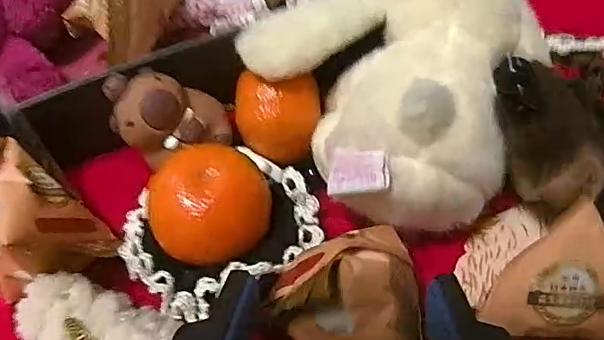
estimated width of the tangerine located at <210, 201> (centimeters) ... 3.7
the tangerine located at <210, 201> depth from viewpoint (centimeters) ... 13.0
